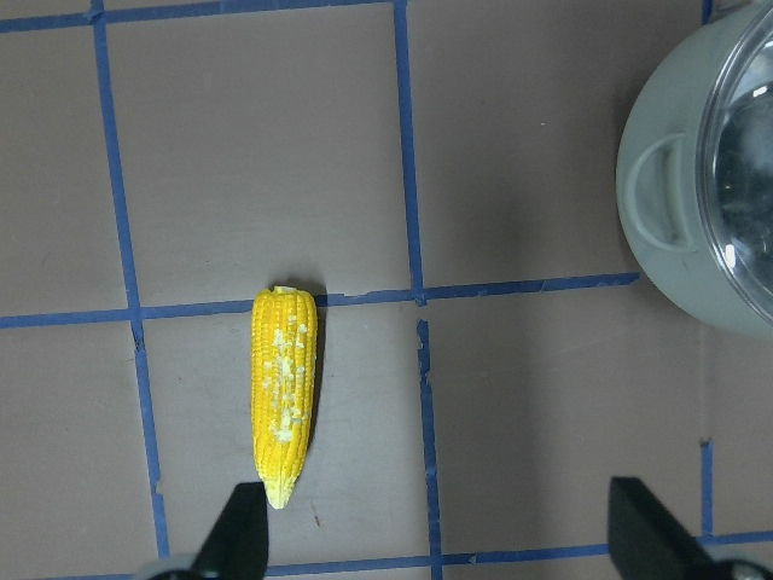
Left or right of the claw is the lid? Right.
Using the camera on my hand, how far up or down is the lid from where I point? Give it in cm. 14.9 centimeters up.
How much further along its pointing direction must the tool tip go to reach the level of the lid? Give it in cm. 27.0 centimeters.
